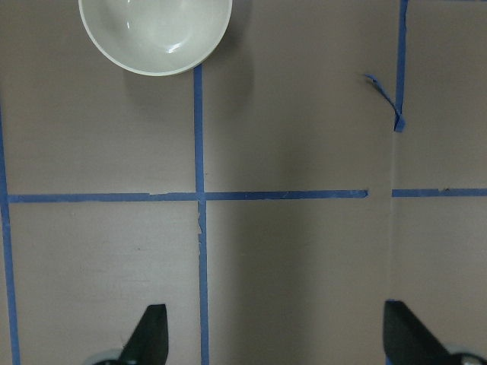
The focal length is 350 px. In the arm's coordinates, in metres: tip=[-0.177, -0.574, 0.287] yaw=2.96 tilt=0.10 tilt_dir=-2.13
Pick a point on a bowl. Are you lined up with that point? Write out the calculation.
Bowl: at (156, 34)
Going straight down, the gripper lands at: (249, 223)
Gap right in the picture: about -0.107 m
Gap up in the picture: about 0.230 m
Picture right, in the arm's axes = (cos(yaw), sin(yaw)) = (cos(2.96), sin(2.96)) = (-0.984, 0.181)
Picture up, in the arm's axes = (-sin(yaw), cos(yaw)) = (-0.181, -0.984)
Move = gap right * picture right + gap up * picture up = -0.107 * (-0.984, 0.181) + 0.230 * (-0.181, -0.984) = (0.064, -0.246) m
Target = tip + move = (-0.177, -0.574) + (0.064, -0.246) = (-0.113, -0.820) m
Length of the move = sqrt(0.064^2 + (-0.246)^2) = 0.254 m
Lined up (within 0.02 m)? 0.254 >= 0.02, so no
